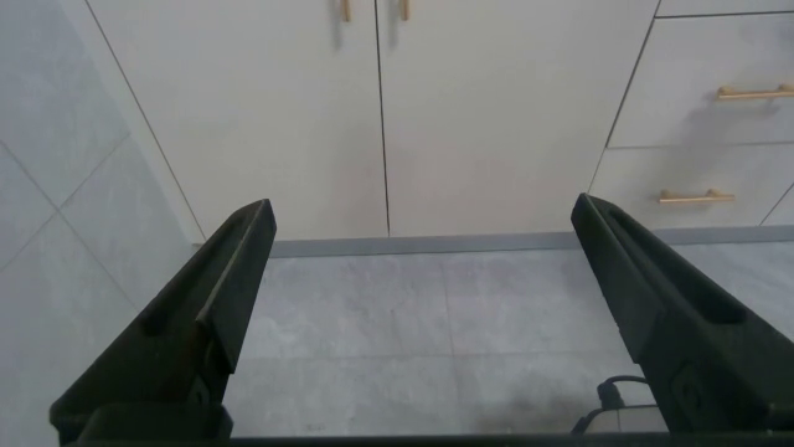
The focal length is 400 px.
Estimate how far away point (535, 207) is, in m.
0.886
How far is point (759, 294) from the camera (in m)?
0.941
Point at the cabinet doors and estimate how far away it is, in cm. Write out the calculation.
Pixel: (386, 112)
Opposite edges: (383, 117), (615, 117)
Apparent size = 615 - 383 = 232 px
Actual size ~ 42.6 cm
Depth = focal length * actual size / apparent size = 400 * 42.6 / 232 = 73.4 cm
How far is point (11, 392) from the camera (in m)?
0.477
